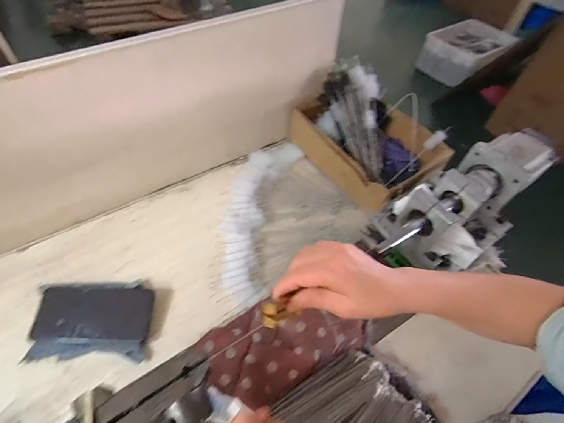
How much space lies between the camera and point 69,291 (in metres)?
0.453

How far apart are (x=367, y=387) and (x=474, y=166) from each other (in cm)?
35.7

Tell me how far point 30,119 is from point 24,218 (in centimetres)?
18.7

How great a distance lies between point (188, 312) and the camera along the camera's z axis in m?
0.472

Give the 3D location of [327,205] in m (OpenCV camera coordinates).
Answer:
(0.090, -0.012, 0.604)

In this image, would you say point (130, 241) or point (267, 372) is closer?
point (267, 372)

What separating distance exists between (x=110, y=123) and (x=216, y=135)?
18.4 centimetres

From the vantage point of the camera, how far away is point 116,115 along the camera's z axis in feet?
1.611

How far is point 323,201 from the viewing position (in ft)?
1.997

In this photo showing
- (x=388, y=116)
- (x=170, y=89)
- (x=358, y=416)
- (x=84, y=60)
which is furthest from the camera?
(x=388, y=116)

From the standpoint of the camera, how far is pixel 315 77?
0.642 metres

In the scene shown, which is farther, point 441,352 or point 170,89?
point 170,89

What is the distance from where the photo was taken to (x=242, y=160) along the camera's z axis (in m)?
0.653

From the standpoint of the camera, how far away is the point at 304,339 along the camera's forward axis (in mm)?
400

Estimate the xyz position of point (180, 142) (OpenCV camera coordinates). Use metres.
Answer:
(-0.191, -0.130, 0.572)

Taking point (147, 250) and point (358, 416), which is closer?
point (358, 416)

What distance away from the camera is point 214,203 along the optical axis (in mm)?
546

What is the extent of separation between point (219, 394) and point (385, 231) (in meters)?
0.333

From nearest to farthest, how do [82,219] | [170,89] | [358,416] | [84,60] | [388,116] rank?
[358,416] → [84,60] → [170,89] → [82,219] → [388,116]

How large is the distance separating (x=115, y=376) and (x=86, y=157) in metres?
0.331

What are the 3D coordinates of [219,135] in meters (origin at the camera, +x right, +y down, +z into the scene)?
(-0.124, -0.152, 0.602)

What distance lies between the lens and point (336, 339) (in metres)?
0.409

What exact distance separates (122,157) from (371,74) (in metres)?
0.523
